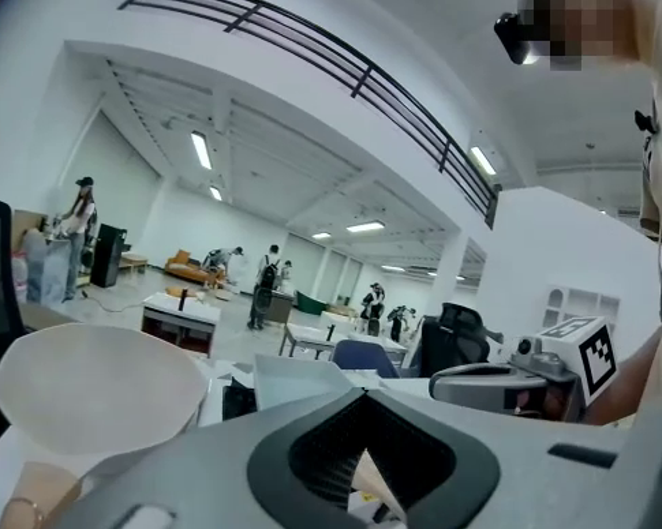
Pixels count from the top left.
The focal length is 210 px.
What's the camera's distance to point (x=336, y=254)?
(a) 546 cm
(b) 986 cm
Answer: (a)
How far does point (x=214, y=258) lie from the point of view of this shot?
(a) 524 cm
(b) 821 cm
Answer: (a)
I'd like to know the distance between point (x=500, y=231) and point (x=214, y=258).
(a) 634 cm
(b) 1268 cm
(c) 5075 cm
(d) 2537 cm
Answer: (a)
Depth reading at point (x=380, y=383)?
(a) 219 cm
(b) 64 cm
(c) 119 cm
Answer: (b)
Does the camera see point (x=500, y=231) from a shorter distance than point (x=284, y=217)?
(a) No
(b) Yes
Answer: (b)
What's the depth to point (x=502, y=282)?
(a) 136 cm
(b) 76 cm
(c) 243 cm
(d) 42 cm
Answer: (c)
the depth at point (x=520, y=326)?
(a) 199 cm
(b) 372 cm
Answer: (a)
